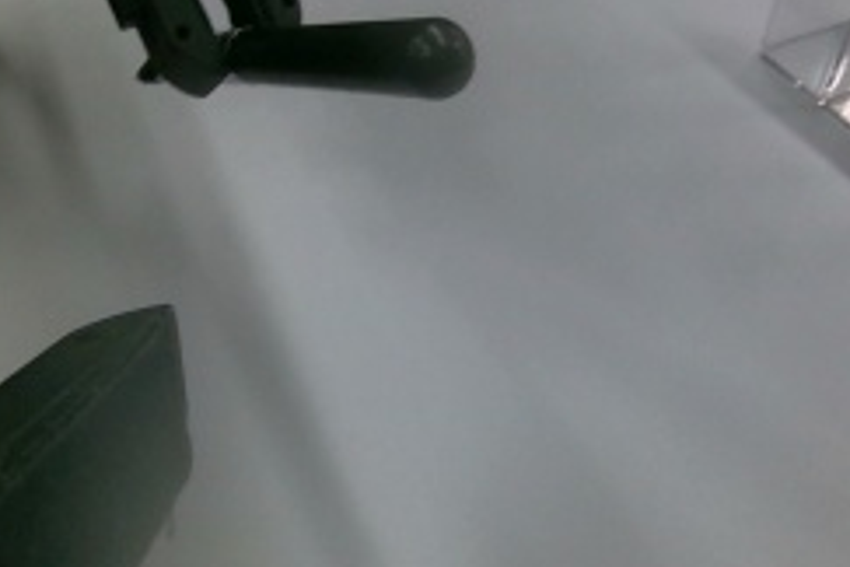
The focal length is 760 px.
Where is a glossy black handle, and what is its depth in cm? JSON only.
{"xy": [390, 57], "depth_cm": 11.4}
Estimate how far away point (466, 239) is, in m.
0.262
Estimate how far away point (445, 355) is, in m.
0.232
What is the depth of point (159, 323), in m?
0.083
